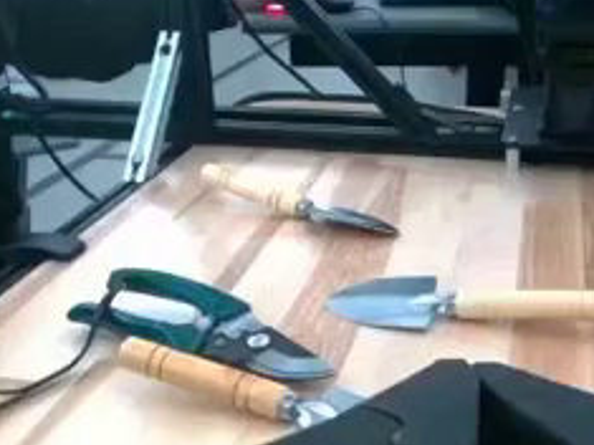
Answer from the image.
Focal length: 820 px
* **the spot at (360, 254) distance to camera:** 22.3 in
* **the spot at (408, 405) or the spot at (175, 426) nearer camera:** The spot at (408, 405)
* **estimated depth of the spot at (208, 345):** 17.5 in
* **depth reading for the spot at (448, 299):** 19.1 in
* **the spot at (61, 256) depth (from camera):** 22.9 in
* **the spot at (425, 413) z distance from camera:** 2.8 in
